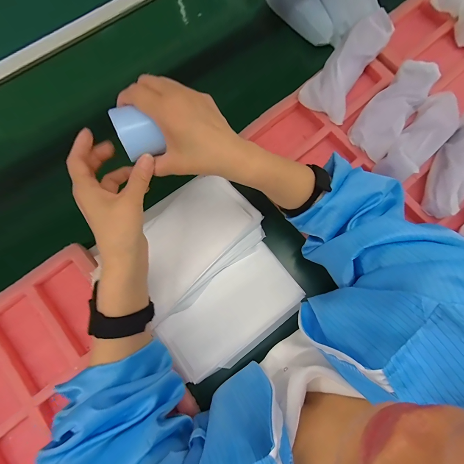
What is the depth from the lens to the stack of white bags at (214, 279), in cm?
41.4
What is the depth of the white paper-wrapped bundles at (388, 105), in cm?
41.6
